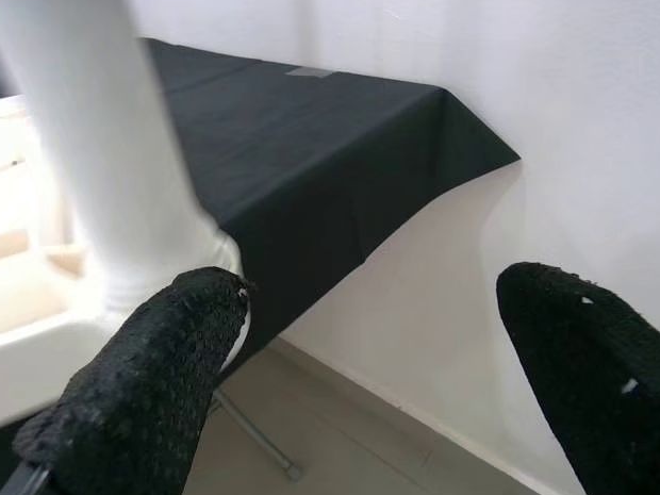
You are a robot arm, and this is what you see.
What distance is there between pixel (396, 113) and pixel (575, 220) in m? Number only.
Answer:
0.227
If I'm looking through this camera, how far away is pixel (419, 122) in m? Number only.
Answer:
0.442
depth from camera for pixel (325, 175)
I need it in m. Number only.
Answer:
0.376
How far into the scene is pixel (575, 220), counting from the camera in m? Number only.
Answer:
0.465
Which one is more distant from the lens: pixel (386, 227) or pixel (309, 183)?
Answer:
pixel (386, 227)
